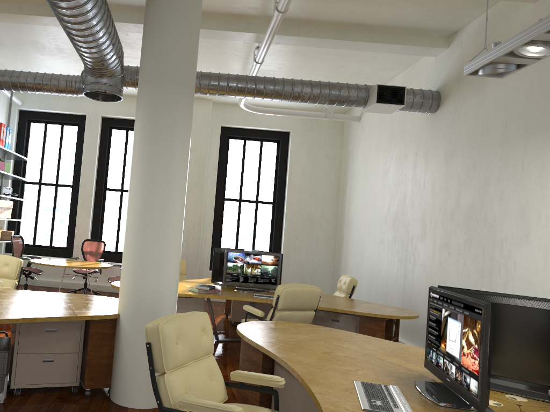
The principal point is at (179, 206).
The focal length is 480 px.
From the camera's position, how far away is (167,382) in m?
2.49

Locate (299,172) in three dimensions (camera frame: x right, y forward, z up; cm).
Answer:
(269, 1070, 75)

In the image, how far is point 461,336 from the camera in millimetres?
2430

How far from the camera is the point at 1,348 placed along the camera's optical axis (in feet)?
12.8

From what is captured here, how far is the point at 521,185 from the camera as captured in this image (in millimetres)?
4858

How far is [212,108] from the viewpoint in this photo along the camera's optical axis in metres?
10.8

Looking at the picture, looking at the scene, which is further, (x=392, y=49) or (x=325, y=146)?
(x=325, y=146)

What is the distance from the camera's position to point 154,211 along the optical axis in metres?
4.03

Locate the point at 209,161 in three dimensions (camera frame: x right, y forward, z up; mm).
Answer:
(661, 10721, 1009)

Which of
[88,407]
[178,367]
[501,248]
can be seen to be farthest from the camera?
[501,248]

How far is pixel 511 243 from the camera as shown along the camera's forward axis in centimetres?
494

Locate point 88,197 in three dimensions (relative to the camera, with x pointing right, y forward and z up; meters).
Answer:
(-2.06, 10.70, 0.19)

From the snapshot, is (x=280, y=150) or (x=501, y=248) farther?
(x=280, y=150)

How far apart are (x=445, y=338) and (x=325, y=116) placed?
25.1 ft

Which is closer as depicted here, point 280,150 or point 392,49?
point 392,49

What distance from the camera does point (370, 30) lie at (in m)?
6.49

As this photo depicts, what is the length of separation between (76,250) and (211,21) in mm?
6061

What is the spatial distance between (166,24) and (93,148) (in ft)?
22.6

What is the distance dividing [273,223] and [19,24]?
22.0 ft

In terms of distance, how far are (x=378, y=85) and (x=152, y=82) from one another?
3711mm

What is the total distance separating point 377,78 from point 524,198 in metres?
4.13

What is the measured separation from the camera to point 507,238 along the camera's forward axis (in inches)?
197

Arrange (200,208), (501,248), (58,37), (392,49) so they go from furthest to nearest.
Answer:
(200,208), (58,37), (392,49), (501,248)
